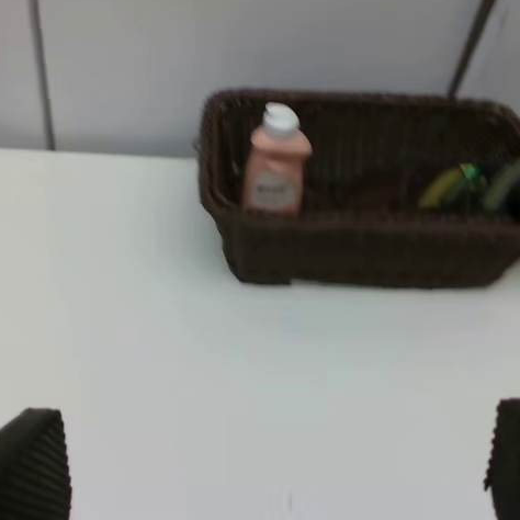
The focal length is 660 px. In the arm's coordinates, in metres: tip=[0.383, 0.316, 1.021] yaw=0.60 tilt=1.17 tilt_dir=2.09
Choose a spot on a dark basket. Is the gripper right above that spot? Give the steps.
Dark basket: pixel (377, 240)
Going straight down, the gripper lands: below the image
Gap right in the image ~ 0.131 m
Gap up in the image ~ 0.297 m
Image right, in the arm's axes = (cos(yaw), sin(yaw)) = (cos(0.60), sin(0.60)) = (0.825, 0.565)
Image up, in the arm's axes = (-sin(yaw), cos(yaw)) = (-0.565, 0.825)
Move = gap right * image right + gap up * image up = 0.131 * (0.825, 0.565) + 0.297 * (-0.565, 0.825) = (-0.060, 0.319) m
Target = tip + move = (0.383, 0.316) + (-0.060, 0.319) = (0.323, 0.635) m
Distance to move = sqrt((-0.060)**2 + 0.319**2) = 0.325 m
Lined up (within 0.02 m)? 0.325 >= 0.02, so no
